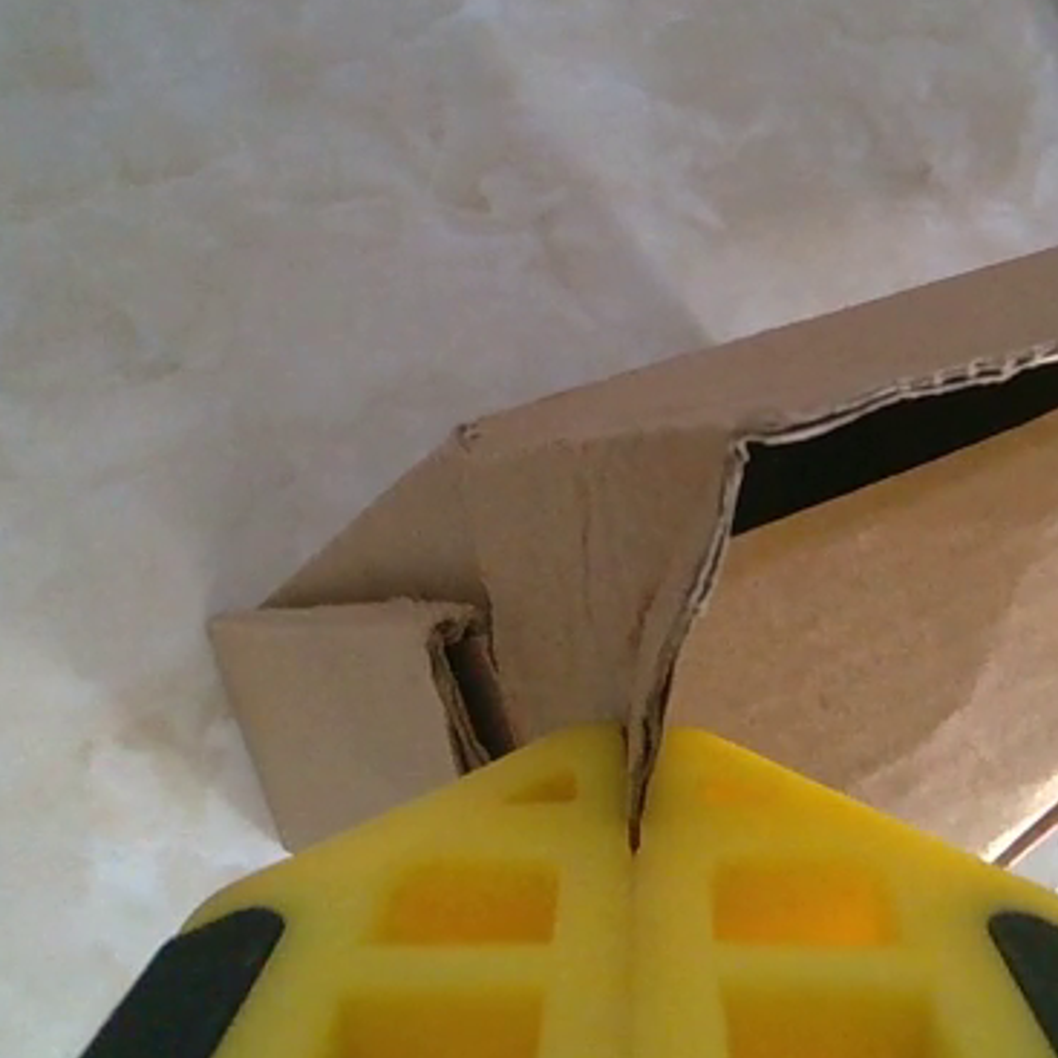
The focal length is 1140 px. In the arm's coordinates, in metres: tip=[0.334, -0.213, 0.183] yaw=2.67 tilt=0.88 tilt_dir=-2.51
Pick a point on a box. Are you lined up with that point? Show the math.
Box: pixel (632, 549)
Spot straight below the gripper: (301, 758)
Gap right in the picture ≈ -0.007 m, after correcting for the viewing angle (in raw pixels, the point is right of the landing spot)
Gap up in the picture ≈ 0.018 m
Picture right, in the arm's axes = (cos(yaw), sin(yaw)) = (cos(2.67), sin(2.67)) = (-0.891, 0.454)
Picture up, in the arm's axes = (-sin(yaw), cos(yaw)) = (-0.454, -0.891)
Move = gap right × picture right + gap up × picture up = -0.007 × (-0.891, 0.454) + 0.018 × (-0.454, -0.891) = (-0.002, -0.019) m
Goal = tip + move = (0.334, -0.213) + (-0.002, -0.019) = (0.332, -0.232) m
Length of the move = √((-0.002)² + (-0.019)²) = 0.019 m
Lined up (within 0.02 m)? 0.019 < 0.02, so yes
